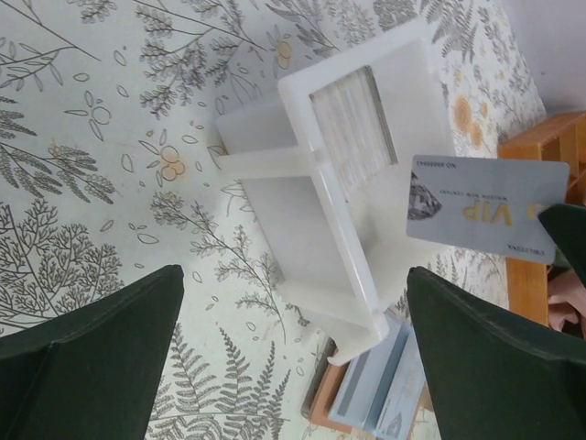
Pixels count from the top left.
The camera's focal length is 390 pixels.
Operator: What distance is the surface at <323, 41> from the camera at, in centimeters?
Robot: around 27.7 cm
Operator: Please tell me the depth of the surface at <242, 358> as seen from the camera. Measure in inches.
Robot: around 9.6 in
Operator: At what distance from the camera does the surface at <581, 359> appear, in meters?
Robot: around 0.062 m
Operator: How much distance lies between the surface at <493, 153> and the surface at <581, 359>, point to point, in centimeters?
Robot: around 48.1 cm
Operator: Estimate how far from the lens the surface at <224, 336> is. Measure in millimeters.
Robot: around 235 mm
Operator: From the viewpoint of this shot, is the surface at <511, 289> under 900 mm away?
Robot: yes
